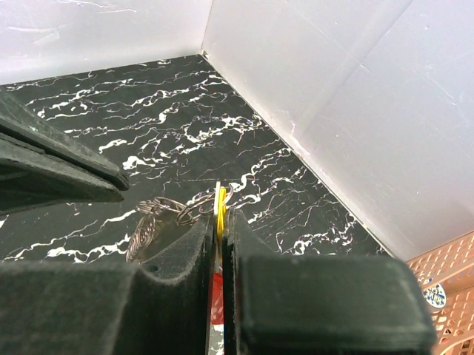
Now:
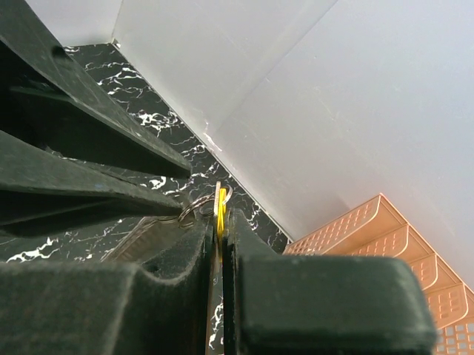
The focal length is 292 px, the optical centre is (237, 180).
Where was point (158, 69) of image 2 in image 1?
[243, 73]
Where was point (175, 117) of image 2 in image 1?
[259, 120]
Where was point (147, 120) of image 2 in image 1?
[230, 124]
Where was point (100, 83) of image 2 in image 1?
[186, 90]
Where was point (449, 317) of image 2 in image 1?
out of view
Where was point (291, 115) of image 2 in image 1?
[394, 106]
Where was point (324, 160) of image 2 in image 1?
[442, 159]
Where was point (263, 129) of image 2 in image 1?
[358, 126]
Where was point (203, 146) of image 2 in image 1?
[289, 149]
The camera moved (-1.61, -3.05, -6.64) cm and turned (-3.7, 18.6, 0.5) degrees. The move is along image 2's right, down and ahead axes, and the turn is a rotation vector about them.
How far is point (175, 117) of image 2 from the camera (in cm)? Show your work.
Same point in image 1: (259, 120)
Lens distortion: small
Corrected for the turn = (259, 120) rotated by (3.7, -18.6, -0.5) degrees = (162, 98)
Parallax in y = 98 - 117 = -19 px
Pixels from centre = 98 - 180 = -82 px
Depth = (focal length · move down - pixels from centre · move ahead) / parallax = (292 · (-3.05) - (-82) · (-6.64)) / (-19) = (-890.6 - 544.48) / (-19) = -1435.08 / (-19) = 75.5 cm
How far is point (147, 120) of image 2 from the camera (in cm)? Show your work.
Same point in image 1: (230, 124)
Lens distortion: small
Corrected for the turn = (230, 124) rotated by (3.7, -18.6, -0.5) degrees = (129, 100)
Parallax in y = 100 - 120 = -20 px
Pixels from centre = 100 - 180 = -80 px
Depth = (focal length · move down - pixels from centre · move ahead) / parallax = (292 · (-3.05) - (-80) · (-6.64)) / (-20) = (-890.6 - 531.2) / (-20) = -1421.8 / (-20) = 71.1 cm
